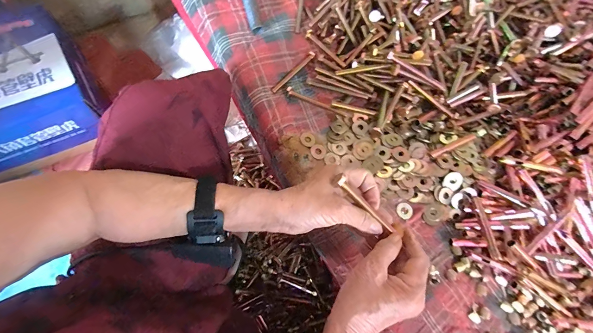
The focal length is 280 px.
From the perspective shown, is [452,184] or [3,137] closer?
[452,184]

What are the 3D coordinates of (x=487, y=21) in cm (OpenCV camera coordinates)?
(35.5, -27.2, 51.3)

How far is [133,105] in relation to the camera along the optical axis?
11.87 inches

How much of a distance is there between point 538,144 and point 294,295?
0.567m

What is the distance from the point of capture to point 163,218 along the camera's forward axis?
0.276 meters

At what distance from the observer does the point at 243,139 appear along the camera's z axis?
875mm

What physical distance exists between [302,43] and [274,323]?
61.1cm

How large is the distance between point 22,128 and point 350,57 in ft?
2.452

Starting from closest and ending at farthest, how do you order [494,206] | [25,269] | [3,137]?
[25,269]
[494,206]
[3,137]

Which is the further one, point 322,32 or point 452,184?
point 322,32

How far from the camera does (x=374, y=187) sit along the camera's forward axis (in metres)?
0.318

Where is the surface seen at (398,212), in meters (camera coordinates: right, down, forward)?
(0.152, 0.068, 0.409)

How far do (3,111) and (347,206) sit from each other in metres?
0.790

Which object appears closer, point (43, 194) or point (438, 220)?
point (43, 194)

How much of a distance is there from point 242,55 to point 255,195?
282 millimetres

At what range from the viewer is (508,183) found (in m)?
0.404

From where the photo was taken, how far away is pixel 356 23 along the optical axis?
495 millimetres

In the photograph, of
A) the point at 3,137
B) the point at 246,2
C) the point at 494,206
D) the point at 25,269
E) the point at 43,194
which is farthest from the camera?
the point at 3,137

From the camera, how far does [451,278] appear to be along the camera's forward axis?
375mm

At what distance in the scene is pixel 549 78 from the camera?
479 millimetres

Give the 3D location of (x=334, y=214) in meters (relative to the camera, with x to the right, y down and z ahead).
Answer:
(0.039, 0.050, 0.287)

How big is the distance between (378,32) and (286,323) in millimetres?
646

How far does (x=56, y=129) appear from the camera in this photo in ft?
2.198
